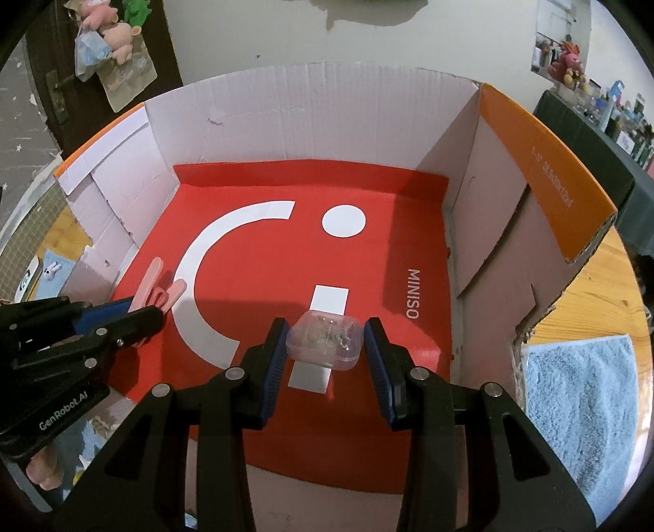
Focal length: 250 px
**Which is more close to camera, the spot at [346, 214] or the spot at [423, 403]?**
spot at [423, 403]

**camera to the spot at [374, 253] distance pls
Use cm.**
16.6

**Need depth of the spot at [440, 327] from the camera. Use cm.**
12.9

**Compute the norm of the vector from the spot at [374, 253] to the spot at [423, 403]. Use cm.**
11.4

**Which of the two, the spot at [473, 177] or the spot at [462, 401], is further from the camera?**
spot at [473, 177]

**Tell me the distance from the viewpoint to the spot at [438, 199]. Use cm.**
18.2

